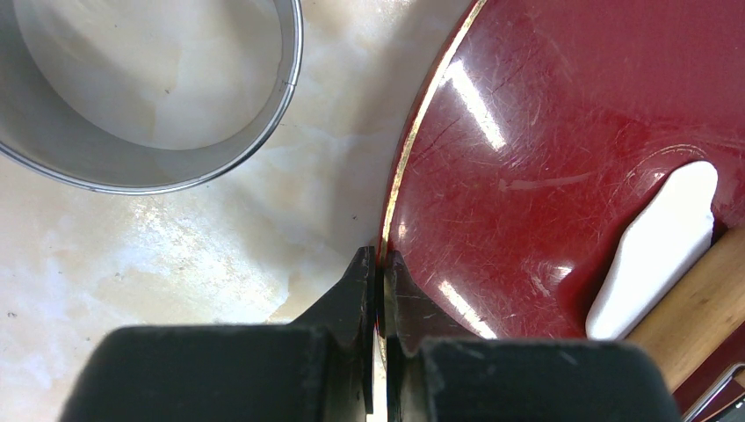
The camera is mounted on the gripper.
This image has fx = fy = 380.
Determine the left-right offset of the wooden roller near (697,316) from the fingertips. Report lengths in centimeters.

right: 15.7 centimeters

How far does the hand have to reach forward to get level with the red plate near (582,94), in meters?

0.046 meters

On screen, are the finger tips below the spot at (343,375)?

no

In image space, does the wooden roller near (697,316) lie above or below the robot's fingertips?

below

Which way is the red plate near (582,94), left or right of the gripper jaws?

right

